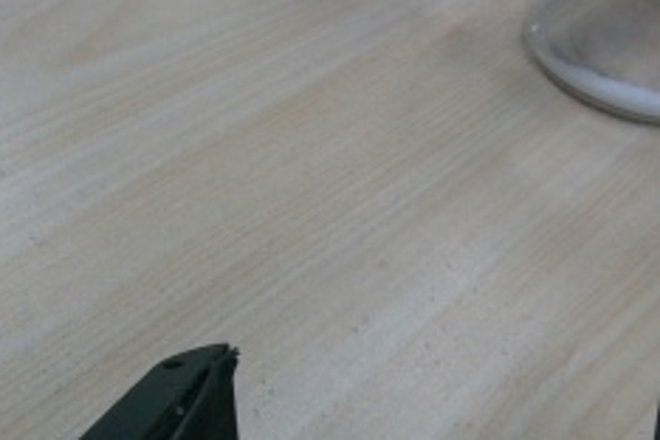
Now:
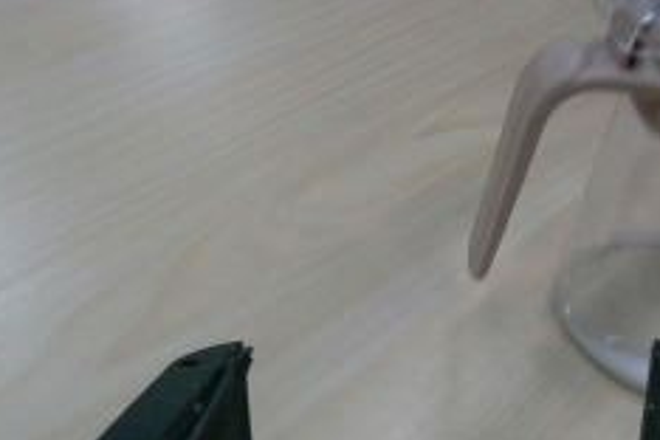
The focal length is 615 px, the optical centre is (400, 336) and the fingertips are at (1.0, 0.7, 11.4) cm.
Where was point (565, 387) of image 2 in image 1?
[527, 104]
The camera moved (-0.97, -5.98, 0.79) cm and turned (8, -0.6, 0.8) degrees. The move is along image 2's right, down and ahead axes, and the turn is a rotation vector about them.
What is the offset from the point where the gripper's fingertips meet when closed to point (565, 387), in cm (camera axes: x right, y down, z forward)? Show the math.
Same point in image 1: (527, 104)
Lens distortion: small
With the camera's turn undone = (527, 104) rotated by (-8, 0.6, -0.8) degrees = (526, 196)
Shift in y = 196 - 387 = -191 px
Pixels from centre = 196 - 336 = -140 px
Depth = (focal length * move down - pixels from centre * move ahead) / shift = (615 * (-5.98) - (-140) * 0.79) / (-191) = (-3677.7 - (-110.6)) / (-191) = -3567.1 / (-191) = 18.7 cm
Right of the camera = (x - centre x) * depth / focal length = (565 - 400) * 18.7 / 615 = 5.0 cm
Down from the camera = (y - centre y) * depth / focal length = (387 - 336) * 18.7 / 615 = 1.6 cm
From the fingertips = (right, down, depth) - fingertips = (5.0, 1.6, 18.7) - (1.0, 0.7, 11.4) = (4.0, 0.9, 7.3) cm
Would the fingertips close on that exact spot? no
